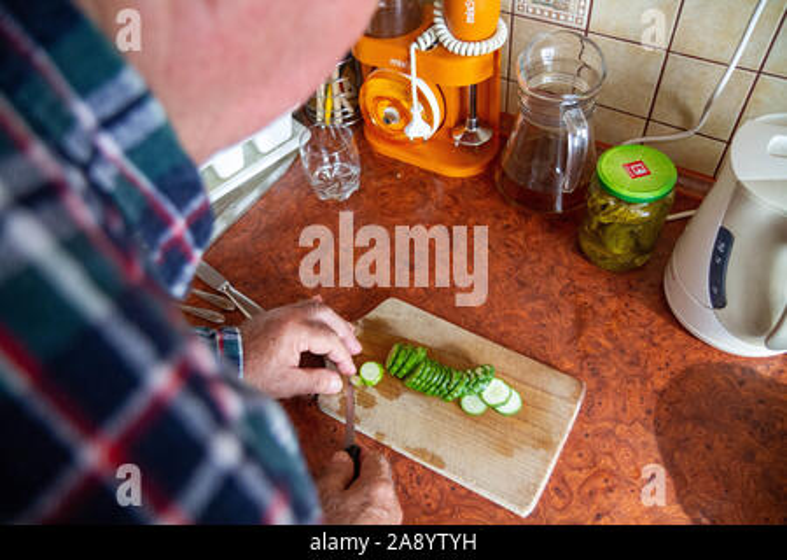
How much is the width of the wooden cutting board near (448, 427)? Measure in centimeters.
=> It's about 15 cm across.
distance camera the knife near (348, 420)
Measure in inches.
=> Approximately 38 in.
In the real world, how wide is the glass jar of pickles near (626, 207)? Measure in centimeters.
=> Best guess: 9 cm.
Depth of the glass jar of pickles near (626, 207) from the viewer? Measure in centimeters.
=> About 101 cm from the camera.
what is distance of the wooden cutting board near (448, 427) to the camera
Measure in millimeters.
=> Looks like 975 mm.
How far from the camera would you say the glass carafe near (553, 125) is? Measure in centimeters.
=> It's about 111 cm away.
